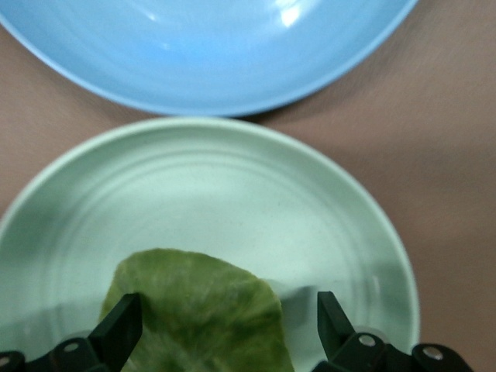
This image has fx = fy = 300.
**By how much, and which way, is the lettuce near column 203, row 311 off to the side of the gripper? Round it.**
left: 1 cm

